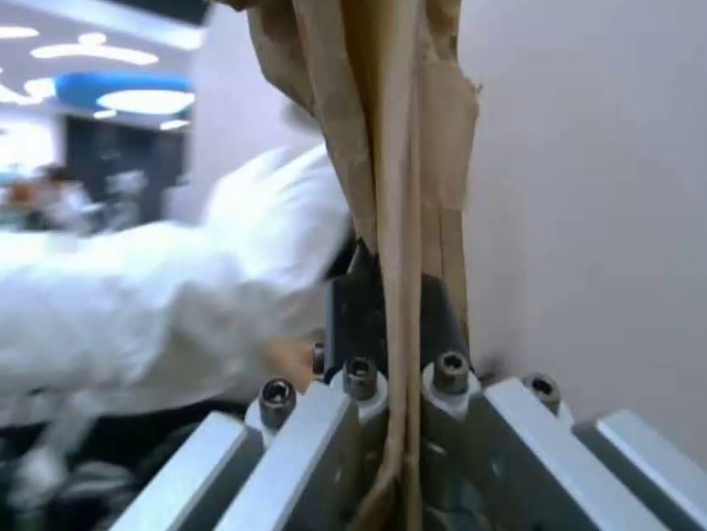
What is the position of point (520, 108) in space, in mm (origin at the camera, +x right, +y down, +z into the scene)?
(322, -227, 803)

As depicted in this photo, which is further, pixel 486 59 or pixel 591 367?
pixel 486 59

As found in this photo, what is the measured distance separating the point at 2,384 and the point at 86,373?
12.5 centimetres

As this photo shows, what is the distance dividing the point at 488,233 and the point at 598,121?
0.253 m

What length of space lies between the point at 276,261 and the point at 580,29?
729mm

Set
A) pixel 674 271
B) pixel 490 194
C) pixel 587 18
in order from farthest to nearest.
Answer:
pixel 490 194, pixel 587 18, pixel 674 271

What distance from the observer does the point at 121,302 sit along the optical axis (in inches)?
29.86

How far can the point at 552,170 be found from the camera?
0.739 meters

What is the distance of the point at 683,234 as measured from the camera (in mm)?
563

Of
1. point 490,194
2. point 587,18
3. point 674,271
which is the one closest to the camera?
point 674,271

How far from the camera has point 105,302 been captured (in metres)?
0.760

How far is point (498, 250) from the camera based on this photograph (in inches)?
33.05

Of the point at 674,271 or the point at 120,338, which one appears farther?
the point at 120,338

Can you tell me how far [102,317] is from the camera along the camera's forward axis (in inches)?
29.67

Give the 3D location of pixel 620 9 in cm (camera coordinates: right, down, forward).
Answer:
(41.1, -29.6, 64.6)

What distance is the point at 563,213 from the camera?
0.716 meters

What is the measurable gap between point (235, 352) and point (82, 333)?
28.0 centimetres

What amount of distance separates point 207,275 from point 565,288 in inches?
26.21

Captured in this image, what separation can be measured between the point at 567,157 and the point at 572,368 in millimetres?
268

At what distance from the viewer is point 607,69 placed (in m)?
0.659

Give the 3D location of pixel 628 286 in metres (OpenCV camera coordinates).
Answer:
(0.407, 0.024, 0.621)

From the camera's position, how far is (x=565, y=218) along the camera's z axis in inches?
28.10

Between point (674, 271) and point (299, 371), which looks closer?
point (674, 271)
